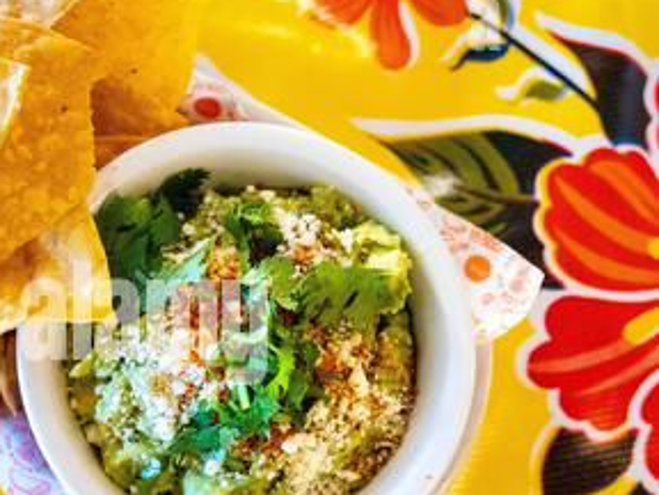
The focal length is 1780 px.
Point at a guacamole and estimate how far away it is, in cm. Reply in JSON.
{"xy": [248, 354], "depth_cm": 42.8}
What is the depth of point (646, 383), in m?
0.522
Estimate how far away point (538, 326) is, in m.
0.525
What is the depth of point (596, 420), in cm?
52.2
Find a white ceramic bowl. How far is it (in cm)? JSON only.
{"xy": [431, 344], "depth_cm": 45.1}
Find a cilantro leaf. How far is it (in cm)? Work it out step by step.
Location: (147, 225)
Endpoints: (110, 269), (197, 170)
Size in the image = √((197 − 110)² + (269 − 170)²) = 132 px
True size ≈ 3.3 cm
Distance = focal length × true size / size in the image = 1780 × 3.3 / 132 = 44.5 cm
